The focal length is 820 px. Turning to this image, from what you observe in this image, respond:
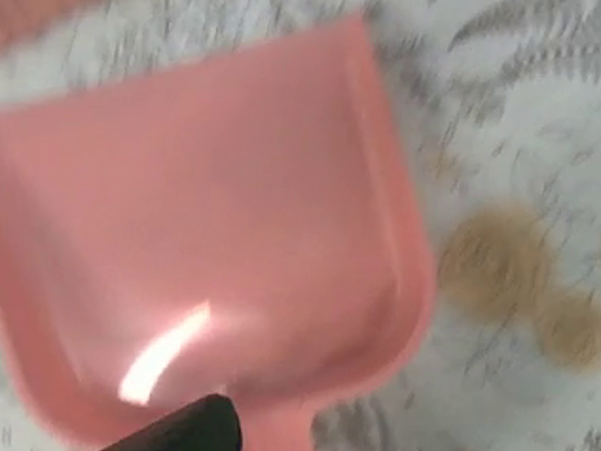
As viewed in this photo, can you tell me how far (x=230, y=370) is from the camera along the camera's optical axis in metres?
0.30

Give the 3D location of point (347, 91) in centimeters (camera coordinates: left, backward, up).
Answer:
(-1.8, -30.5, 4.8)

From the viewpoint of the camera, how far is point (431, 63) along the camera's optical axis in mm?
304

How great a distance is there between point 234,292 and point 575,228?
13.0 centimetres

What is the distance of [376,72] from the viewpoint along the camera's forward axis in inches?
11.96

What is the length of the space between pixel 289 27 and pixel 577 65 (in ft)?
0.35

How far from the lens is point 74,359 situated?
305mm

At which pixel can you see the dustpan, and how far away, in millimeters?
(196, 228), 305 millimeters

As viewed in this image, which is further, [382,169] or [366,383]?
[382,169]

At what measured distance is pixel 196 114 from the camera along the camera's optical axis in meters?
0.30

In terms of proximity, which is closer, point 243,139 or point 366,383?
point 366,383

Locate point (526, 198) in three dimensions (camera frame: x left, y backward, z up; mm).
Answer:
(-85, -304, 11)

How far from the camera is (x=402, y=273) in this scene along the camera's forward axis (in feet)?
0.99

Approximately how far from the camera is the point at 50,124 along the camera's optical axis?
0.30m

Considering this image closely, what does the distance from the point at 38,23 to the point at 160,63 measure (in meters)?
0.04

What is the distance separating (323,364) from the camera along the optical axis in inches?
11.94

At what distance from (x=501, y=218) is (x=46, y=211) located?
16.0 centimetres
